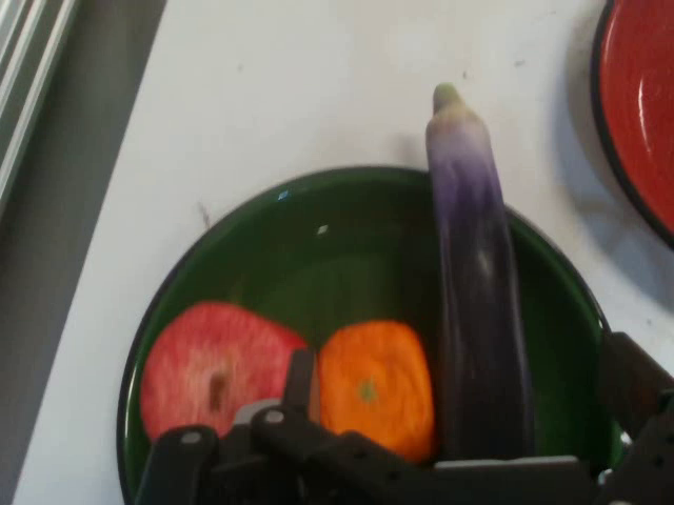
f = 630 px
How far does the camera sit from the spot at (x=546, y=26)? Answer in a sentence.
Seen from the camera, the spot at (x=546, y=26) lies at a depth of 35.7 centimeters.

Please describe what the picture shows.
The picture shows a purple eggplant, a red fruit and an orange fruit or vegetable in a green dish on a white surface, with part of a red dish at the upper right and a dark gripper at the bottom.

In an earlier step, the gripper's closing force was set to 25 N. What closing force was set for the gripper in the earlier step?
The gripper's closing force was set to 25 N.

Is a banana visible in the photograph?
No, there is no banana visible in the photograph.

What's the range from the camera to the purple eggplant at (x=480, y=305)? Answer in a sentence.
The estimated depth of the purple eggplant at (x=480, y=305) from the camera is 25.2 centimeters.

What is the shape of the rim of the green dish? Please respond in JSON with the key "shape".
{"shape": "round"}

